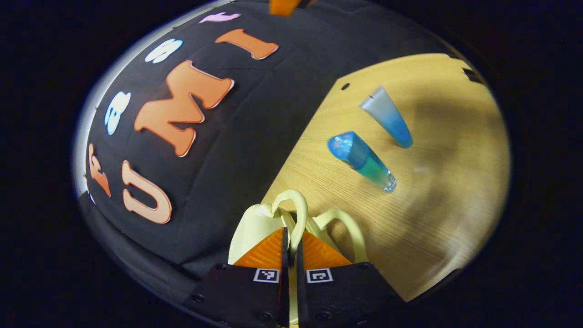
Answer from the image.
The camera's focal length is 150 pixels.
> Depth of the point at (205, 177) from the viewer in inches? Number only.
21.0
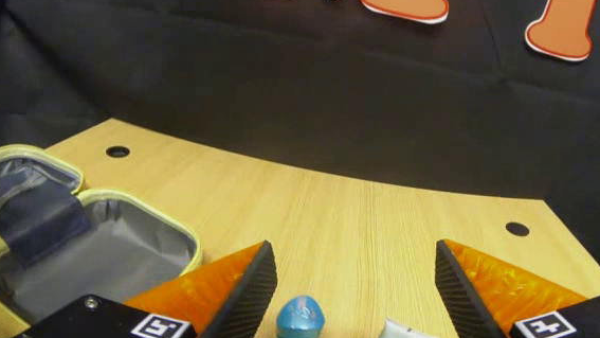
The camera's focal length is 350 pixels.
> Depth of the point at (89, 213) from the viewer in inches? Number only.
15.9
